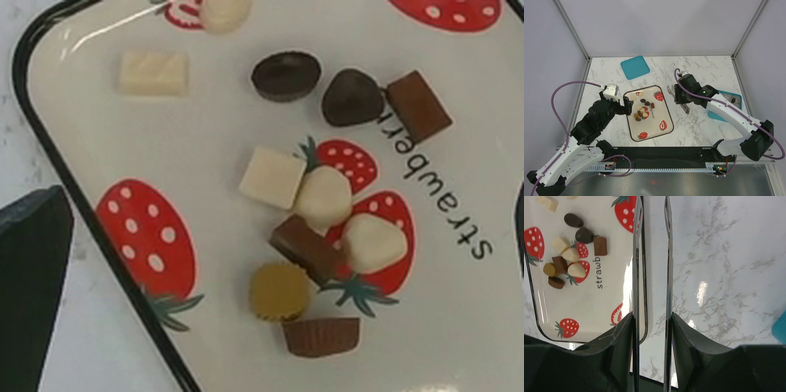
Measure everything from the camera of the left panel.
Width across the chocolate @ (318, 205), please. Answer in millimetres.
28mm
